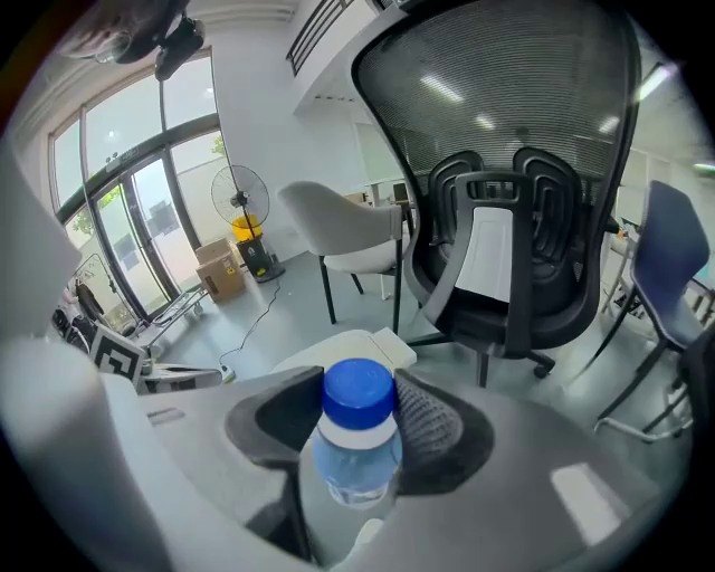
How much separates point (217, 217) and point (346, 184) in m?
2.392

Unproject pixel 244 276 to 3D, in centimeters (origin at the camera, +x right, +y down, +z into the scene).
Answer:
(-188.8, -16.0, 245.9)

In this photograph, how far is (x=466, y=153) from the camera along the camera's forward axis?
23.2cm

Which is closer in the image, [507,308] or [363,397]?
[363,397]

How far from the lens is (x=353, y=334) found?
401mm

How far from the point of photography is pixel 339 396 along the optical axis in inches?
3.38

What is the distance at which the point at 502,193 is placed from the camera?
186 millimetres

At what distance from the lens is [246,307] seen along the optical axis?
59.76 inches

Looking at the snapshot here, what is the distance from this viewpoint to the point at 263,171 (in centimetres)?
210.3

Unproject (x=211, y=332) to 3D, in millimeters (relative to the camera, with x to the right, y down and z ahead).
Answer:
(-1377, 431, 1252)

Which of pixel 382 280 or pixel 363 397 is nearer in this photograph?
pixel 363 397

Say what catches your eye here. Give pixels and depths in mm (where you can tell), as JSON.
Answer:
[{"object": "bottle", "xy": [358, 447]}, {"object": "bin", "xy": [336, 348], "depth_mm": 395}]

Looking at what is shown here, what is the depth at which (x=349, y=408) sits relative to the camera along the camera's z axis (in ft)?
0.265

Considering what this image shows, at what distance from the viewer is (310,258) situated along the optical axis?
2.410m

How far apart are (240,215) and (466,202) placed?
310.6 cm

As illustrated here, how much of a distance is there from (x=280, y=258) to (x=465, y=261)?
2774 mm

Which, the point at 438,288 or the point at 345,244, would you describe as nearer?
the point at 438,288

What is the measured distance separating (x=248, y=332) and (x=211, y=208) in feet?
7.716
